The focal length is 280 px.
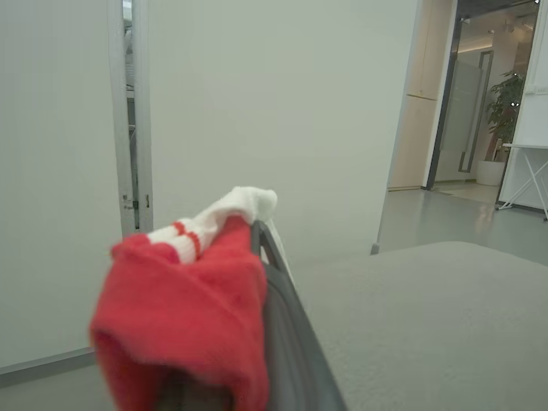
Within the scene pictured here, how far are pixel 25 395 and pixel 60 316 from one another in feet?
0.63

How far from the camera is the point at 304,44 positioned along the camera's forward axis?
33.22 inches

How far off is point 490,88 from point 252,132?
4.24m

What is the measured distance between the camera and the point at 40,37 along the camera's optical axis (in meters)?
0.51

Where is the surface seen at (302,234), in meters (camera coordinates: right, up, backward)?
(0.101, -0.106, -1.036)

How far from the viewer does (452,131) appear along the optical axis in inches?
146.82

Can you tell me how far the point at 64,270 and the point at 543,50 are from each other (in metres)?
3.86

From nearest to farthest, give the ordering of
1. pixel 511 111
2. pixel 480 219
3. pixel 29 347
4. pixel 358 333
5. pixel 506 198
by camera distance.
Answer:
pixel 358 333 < pixel 29 347 < pixel 480 219 < pixel 506 198 < pixel 511 111

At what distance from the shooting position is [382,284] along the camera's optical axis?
588 millimetres

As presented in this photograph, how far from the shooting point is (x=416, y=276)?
2.106 ft

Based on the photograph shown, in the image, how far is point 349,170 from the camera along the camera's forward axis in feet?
3.52

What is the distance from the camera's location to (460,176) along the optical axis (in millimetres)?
4084

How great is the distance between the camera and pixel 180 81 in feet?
2.25

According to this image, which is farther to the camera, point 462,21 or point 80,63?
point 462,21

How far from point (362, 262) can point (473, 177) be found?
4.45 m

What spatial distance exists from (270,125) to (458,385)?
71.3cm

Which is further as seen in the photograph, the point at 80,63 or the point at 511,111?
the point at 511,111

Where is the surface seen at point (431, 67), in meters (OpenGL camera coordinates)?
(1.777, 1.573, -3.355)

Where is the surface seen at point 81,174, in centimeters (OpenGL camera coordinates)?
(-46.3, 7.5, -62.0)

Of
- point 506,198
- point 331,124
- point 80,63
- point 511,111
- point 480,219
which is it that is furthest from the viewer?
point 511,111

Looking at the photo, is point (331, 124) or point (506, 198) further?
point (506, 198)

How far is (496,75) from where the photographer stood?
3.75 metres

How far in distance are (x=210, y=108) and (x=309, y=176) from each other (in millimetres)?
411
